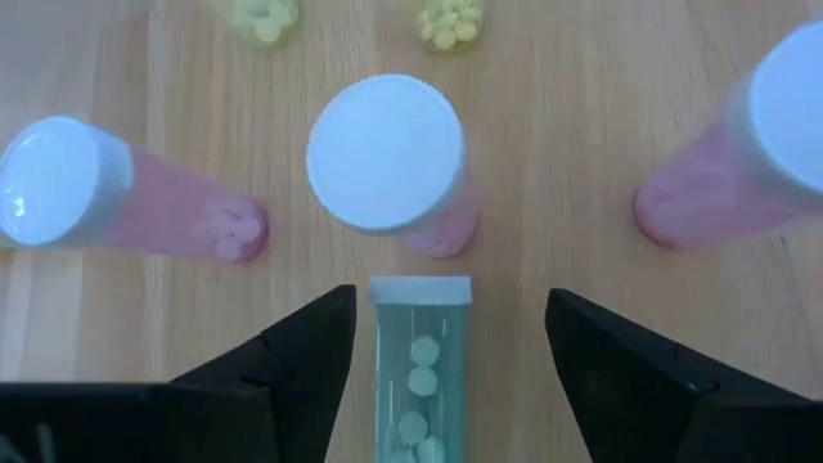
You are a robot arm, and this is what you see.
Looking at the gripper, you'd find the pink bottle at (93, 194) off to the left in this shot.
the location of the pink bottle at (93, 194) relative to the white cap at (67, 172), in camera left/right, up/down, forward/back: 0.6cm to the right, 0.4cm down and 0.1cm back
